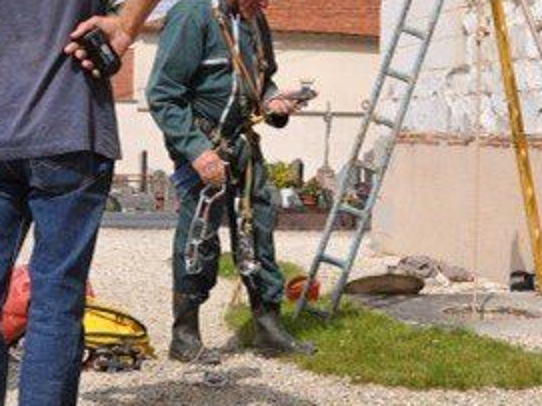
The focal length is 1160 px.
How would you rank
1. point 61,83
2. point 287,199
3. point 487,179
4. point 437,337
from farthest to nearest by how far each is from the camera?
point 287,199
point 487,179
point 437,337
point 61,83

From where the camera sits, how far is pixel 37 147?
3168 millimetres

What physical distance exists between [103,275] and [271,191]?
369cm

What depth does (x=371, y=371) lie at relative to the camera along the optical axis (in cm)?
507

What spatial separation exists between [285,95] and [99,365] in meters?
1.49

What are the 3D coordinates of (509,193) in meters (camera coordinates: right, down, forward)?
(1.82, -0.08, 8.91)

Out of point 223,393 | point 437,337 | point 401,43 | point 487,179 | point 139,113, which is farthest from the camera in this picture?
point 139,113

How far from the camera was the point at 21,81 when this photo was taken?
3.19 m

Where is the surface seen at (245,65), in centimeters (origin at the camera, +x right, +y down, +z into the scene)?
(-12, -65, 541)

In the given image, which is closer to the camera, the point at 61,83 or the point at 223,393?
the point at 61,83

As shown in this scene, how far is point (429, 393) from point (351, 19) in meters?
31.6

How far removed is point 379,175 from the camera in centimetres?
700

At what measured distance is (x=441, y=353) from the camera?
5.50m

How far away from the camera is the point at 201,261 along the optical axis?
5340 millimetres

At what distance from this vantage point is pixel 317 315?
6623mm

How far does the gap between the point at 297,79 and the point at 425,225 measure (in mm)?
25535

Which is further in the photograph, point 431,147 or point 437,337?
point 431,147

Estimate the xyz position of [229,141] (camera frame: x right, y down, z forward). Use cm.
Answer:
(-20, -29, 539)

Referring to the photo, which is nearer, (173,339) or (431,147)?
(173,339)

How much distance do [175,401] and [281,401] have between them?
418 mm

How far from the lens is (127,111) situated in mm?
28024

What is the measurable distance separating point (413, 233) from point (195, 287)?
4.99m

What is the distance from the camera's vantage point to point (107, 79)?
128 inches
